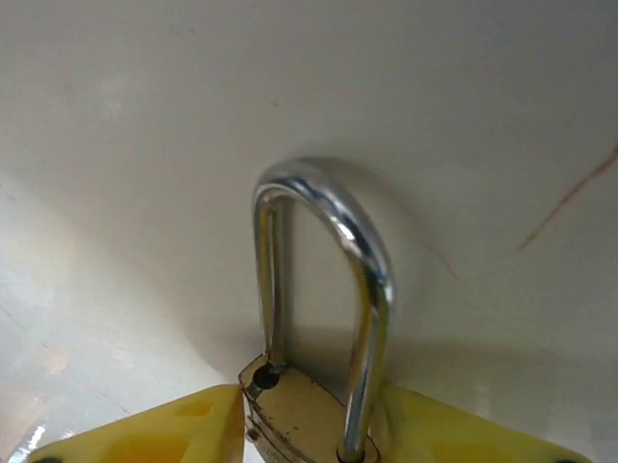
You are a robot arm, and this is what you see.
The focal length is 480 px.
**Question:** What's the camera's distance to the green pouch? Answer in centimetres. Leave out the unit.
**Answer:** not visible

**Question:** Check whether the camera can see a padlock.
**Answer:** yes

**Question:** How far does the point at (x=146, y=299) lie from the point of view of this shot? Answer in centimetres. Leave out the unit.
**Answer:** 9.5

